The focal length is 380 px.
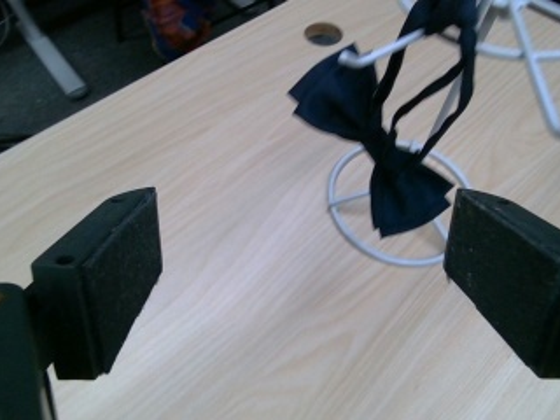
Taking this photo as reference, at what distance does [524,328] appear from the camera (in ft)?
0.251

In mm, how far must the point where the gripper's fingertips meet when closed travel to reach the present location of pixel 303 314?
211

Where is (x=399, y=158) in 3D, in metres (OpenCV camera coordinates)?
(0.070, -0.030, 0.222)

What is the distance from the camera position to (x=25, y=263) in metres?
0.325

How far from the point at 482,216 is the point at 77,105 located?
4.741ft

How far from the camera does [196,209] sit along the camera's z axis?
35.4 centimetres

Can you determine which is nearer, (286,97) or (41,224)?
(41,224)

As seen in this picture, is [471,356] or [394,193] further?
[471,356]

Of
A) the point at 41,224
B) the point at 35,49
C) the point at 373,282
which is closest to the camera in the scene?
the point at 373,282

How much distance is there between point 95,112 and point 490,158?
0.423m

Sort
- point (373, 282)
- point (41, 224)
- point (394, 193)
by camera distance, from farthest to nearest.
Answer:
1. point (41, 224)
2. point (373, 282)
3. point (394, 193)

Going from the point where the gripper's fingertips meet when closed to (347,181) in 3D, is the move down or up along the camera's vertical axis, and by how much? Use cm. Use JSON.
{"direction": "up", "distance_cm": 3.0}

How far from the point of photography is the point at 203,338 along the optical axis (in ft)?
0.969

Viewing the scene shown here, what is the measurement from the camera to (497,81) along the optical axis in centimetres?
44.4

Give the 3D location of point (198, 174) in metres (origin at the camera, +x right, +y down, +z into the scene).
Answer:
(-0.080, -0.035, 0.375)

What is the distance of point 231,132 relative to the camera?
402 mm

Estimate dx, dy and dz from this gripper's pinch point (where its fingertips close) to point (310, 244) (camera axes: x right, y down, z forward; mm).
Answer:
(17, 28, 225)

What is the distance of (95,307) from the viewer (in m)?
0.070

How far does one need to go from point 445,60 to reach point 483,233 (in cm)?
44.7

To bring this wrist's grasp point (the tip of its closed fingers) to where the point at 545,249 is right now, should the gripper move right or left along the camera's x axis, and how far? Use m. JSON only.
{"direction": "right", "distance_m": 0.040}

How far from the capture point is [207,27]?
108.3cm

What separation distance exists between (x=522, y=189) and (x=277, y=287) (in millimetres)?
259

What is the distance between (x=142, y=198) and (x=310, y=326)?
237mm

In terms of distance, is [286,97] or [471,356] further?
[286,97]

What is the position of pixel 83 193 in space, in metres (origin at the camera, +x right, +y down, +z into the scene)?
(-0.188, -0.016, 0.362)

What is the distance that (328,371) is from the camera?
28.4cm

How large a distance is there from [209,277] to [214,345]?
2.21 inches
